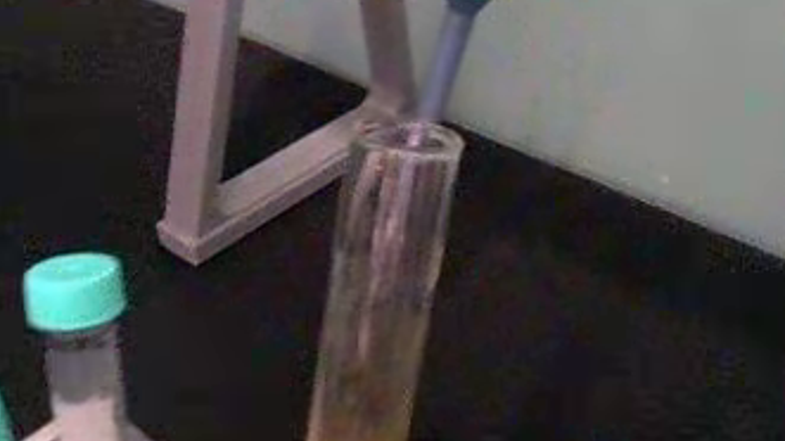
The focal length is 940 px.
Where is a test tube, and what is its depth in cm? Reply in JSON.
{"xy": [392, 202], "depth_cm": 14.7}
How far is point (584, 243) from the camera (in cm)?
42.2
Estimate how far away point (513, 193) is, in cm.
45.5
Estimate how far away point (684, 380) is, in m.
0.353
